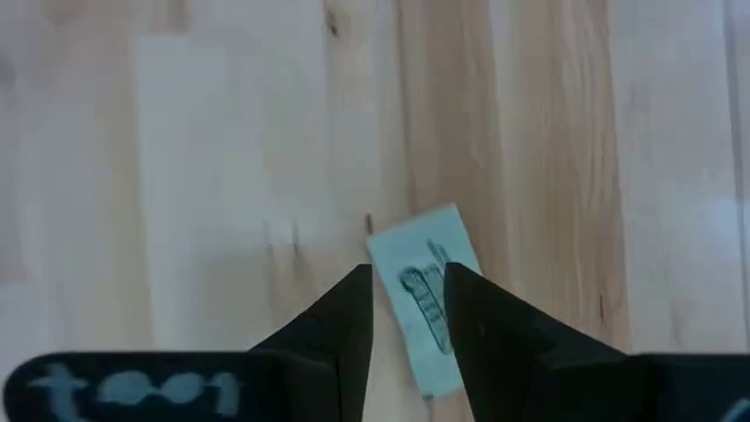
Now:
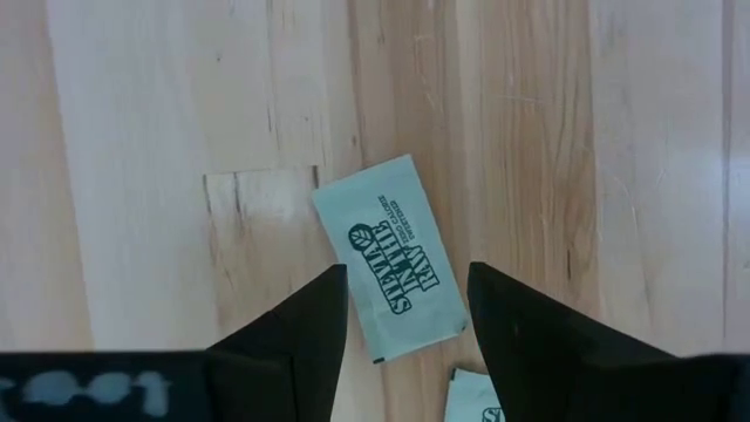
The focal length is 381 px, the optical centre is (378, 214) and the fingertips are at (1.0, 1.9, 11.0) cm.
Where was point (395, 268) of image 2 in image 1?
[443, 309]
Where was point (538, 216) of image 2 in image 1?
[572, 261]
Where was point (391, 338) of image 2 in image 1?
[440, 376]
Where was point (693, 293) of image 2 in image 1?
[718, 333]
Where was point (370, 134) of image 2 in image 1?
[420, 186]
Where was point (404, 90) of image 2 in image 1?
[450, 147]
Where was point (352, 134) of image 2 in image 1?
[402, 185]
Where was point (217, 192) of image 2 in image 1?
[277, 235]
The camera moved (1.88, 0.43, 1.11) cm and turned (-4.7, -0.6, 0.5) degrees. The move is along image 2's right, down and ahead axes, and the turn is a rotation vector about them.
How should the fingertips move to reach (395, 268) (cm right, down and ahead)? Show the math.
In image 1: (443, 309)
Lens distortion: small
Without the rotation = (443, 309) rotated by (4.7, 0.6, -0.5) degrees = (447, 276)
Shift in x = 447 - 395 = 52 px
Pixels from centre = 447 - 378 = 69 px
Depth = (focal length × move right - pixels from centre × move ahead) / shift = (381 × 1.88 - 69 × 1.11) / 52 = (716.28 - 76.59) / 52 = 639.69 / 52 = 12.3 cm
Right of the camera = (x - centre x) × depth / focal length = (395 - 378) × 12.3 / 381 = 0.5 cm
Down from the camera = (y - centre y) × depth / focal length = (268 - 214) × 12.3 / 381 = 1.7 cm
From the fingertips = (right, down, depth) - fingertips = (0.5, 1.7, 12.3) - (1.0, 1.9, 11.0) = (-0.5, -0.2, 1.3) cm
Would the fingertips close on that exact spot? maybe
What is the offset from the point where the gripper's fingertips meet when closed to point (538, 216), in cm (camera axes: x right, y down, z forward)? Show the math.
In image 1: (572, 261)
Lens distortion: small
Without the rotation = (572, 261) rotated by (4.7, 0.6, -0.5) degrees = (576, 228)
Shift in x = 576 - 538 = 38 px
Pixels from centre = 576 - 378 = 198 px
Depth = (focal length × move right - pixels from centre × move ahead) / shift = (381 × 1.88 - 198 × 1.11) / 38 = (716.28 - 219.78) / 38 = 496.5 / 38 = 13.1 cm
Right of the camera = (x - centre x) × depth / focal length = (538 - 378) × 13.1 / 381 = 5.5 cm
Down from the camera = (y - centre y) × depth / focal length = (216 - 214) × 13.1 / 381 = 0.1 cm
From the fingertips = (right, down, depth) - fingertips = (5.5, 0.1, 13.1) - (1.0, 1.9, 11.0) = (4.5, -1.8, 2.1) cm
Would the fingertips close on that exact spot? no
